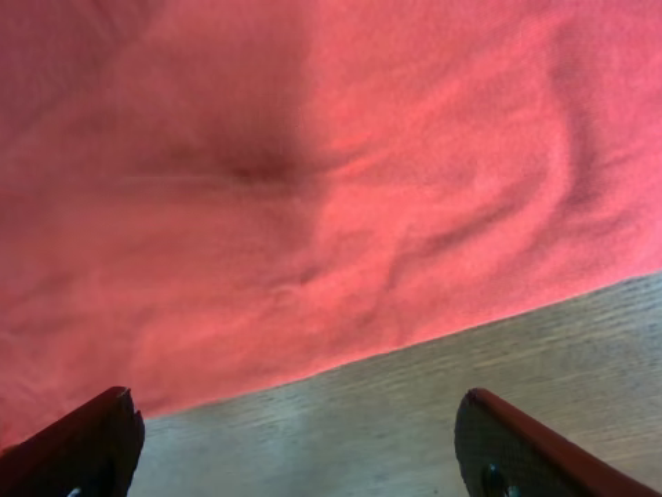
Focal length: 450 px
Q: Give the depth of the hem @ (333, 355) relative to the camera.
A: 187 millimetres
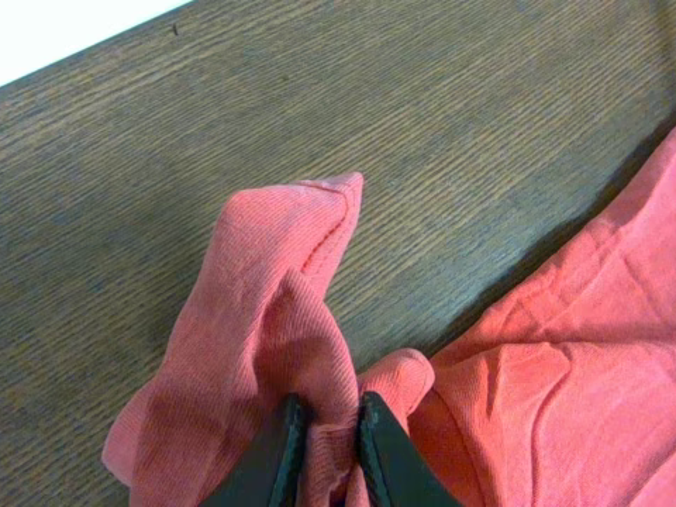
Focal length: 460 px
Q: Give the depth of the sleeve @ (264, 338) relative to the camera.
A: 101 millimetres
